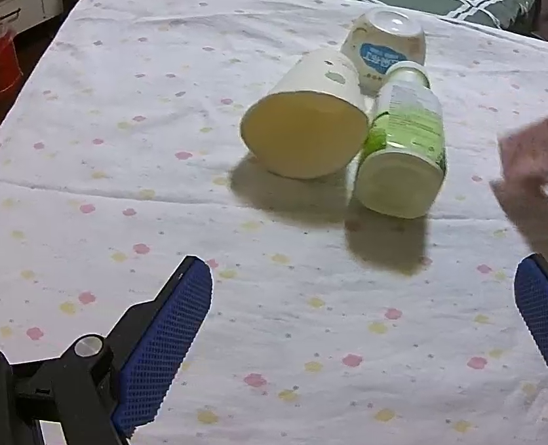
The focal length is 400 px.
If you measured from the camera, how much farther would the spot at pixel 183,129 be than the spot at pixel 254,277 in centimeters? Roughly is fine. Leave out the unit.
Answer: 7
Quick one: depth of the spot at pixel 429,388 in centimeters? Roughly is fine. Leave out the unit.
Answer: 19
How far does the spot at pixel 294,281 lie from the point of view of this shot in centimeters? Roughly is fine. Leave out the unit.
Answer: 23
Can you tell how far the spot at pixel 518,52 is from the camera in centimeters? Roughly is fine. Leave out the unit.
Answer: 41
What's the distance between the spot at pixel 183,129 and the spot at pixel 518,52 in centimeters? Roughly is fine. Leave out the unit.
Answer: 42
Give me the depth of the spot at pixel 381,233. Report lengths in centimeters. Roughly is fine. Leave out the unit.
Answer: 25
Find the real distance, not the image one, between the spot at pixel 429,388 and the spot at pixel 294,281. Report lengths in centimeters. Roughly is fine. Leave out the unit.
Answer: 9
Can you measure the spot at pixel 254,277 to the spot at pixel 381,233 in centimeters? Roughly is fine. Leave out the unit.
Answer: 9
